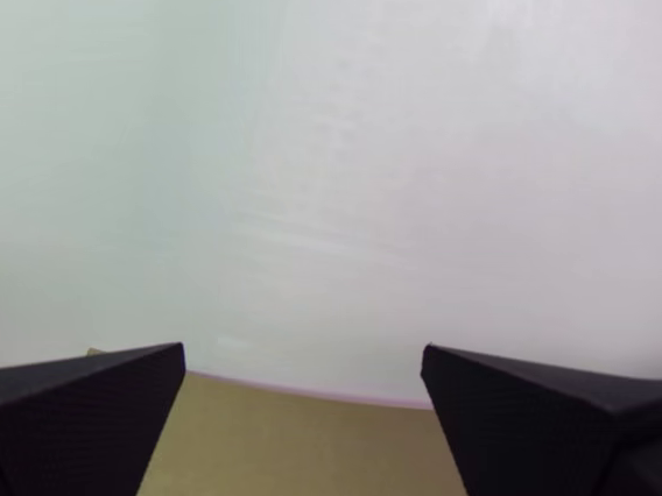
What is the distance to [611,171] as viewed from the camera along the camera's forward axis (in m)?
0.436

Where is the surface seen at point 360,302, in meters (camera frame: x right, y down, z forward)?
(0.038, 0.069, 0.511)

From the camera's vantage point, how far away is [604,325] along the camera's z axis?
606 millimetres

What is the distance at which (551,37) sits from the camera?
13.37 inches

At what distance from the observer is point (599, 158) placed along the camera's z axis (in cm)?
42.4

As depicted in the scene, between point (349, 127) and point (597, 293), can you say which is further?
point (597, 293)

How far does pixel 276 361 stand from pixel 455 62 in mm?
450

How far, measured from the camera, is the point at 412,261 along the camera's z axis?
483 millimetres

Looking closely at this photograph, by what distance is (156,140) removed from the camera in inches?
14.58

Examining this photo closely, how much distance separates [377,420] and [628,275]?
0.490 m

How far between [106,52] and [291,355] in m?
0.450

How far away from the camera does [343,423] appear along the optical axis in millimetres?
570

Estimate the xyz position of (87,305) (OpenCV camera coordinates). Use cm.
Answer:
(-33.3, 8.0, 48.0)

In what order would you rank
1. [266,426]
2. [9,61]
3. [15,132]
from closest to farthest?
[9,61], [15,132], [266,426]

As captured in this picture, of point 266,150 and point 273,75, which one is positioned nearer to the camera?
point 273,75

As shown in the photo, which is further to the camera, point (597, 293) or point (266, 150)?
point (597, 293)

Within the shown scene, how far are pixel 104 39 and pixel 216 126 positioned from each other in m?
0.149

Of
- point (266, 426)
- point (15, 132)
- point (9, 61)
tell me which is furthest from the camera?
point (266, 426)

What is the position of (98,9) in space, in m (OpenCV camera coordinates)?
(-0.216, -0.229, 0.286)

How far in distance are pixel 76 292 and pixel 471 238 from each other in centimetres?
52.1

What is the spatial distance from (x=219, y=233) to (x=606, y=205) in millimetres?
511

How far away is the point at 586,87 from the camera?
1.221 feet

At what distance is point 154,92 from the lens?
0.343 metres
